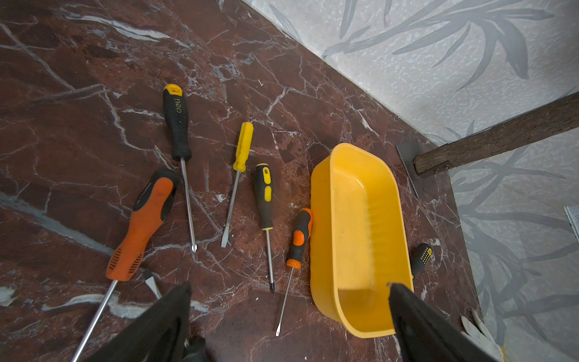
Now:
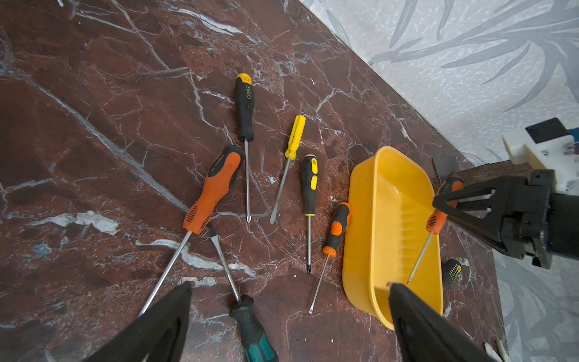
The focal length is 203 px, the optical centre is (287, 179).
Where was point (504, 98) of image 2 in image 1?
[454, 78]
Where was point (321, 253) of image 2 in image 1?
[285, 267]
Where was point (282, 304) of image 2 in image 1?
[244, 334]
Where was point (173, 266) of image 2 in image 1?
[98, 324]
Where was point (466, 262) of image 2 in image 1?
[437, 242]
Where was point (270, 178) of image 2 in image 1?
[218, 196]
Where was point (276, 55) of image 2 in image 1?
[215, 58]
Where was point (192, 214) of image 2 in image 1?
[115, 259]
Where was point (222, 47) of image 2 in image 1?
[144, 57]
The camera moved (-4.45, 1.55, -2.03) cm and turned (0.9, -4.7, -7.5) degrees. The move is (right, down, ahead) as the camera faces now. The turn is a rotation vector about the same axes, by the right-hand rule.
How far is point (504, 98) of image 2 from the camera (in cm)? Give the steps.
Same point in image 1: (454, 78)
Lens distortion: small, but non-square pixels can throw off triangulation
Depth by eye: about 52.1 cm
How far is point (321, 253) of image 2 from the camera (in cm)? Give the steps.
Same point in image 1: (285, 267)
Lens distortion: small, but non-square pixels can throw off triangulation
Depth by eye: about 29.6 cm
